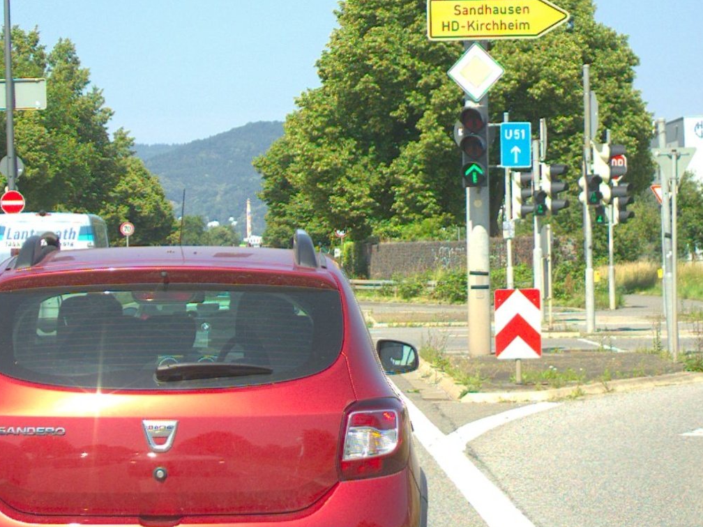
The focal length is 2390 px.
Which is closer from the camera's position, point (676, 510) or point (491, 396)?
point (676, 510)

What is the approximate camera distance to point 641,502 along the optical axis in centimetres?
1490

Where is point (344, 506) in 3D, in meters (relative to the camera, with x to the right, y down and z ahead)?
(-0.02, 0.74, 7.34)

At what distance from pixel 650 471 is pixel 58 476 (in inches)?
403

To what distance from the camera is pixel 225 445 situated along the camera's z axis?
728 centimetres

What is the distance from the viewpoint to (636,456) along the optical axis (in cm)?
1815

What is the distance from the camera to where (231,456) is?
730cm

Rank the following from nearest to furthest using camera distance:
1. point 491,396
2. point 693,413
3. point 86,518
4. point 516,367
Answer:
point 86,518 → point 693,413 → point 491,396 → point 516,367

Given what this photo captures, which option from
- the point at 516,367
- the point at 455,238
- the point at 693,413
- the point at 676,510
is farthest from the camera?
the point at 455,238

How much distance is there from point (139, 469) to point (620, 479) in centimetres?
963

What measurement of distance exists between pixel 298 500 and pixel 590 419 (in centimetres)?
1510

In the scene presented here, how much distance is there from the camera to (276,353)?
7.41 meters

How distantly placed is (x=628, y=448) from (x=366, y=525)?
11.8 meters

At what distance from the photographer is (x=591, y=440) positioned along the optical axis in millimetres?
19683

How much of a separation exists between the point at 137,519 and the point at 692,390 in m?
19.5

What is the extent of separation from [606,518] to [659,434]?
6386mm

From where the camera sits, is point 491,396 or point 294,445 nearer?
point 294,445

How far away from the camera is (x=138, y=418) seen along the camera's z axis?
7319 mm

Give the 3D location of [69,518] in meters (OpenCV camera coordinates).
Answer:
(-0.86, 0.77, 7.26)

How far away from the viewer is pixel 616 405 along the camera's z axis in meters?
24.1

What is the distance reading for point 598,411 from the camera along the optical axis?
76.8ft

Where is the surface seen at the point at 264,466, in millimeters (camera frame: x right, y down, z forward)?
(-265, 616, 7297)

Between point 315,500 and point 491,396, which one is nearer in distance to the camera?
point 315,500
